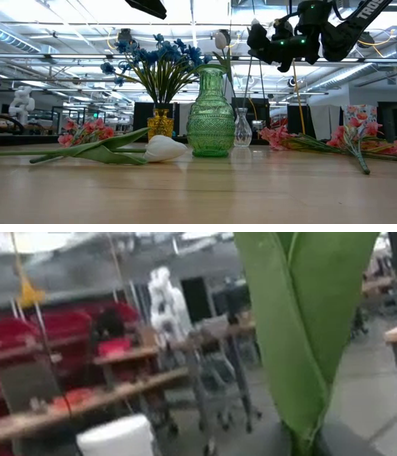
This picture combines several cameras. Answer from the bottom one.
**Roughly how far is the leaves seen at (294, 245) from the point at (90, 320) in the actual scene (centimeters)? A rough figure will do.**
481 centimeters.

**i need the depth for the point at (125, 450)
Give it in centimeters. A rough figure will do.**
284 centimeters.

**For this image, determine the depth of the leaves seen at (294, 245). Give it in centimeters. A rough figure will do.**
9 centimeters.

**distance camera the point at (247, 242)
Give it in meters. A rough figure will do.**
0.09 meters.

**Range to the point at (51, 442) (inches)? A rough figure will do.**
146 inches.

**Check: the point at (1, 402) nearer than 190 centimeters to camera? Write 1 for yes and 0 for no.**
0

